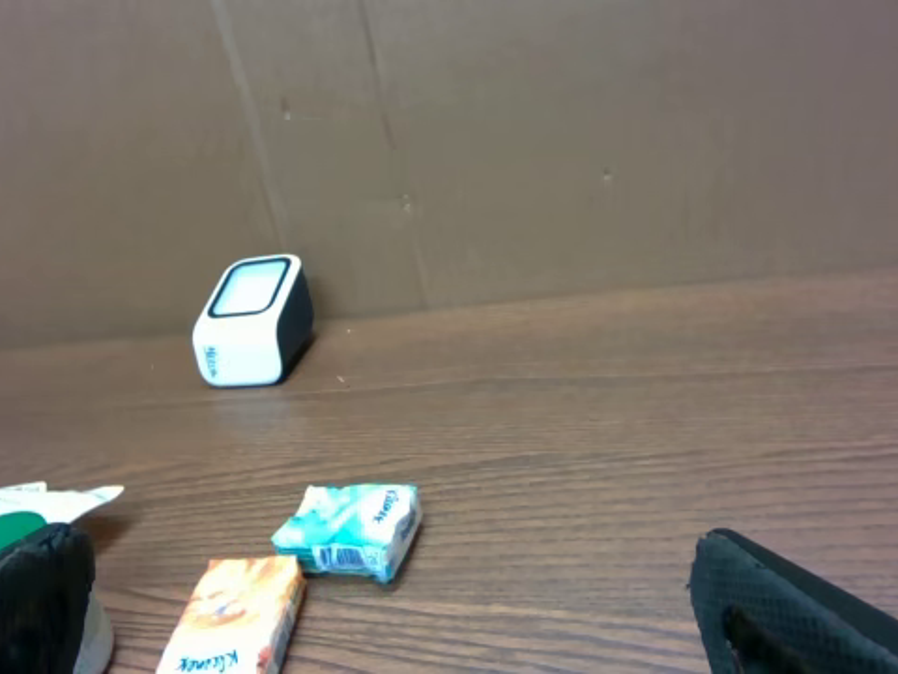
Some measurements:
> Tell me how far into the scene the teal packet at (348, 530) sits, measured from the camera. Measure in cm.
Around 32cm.
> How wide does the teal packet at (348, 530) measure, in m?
Around 0.05m.
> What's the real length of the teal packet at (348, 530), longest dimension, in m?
Around 0.08m.
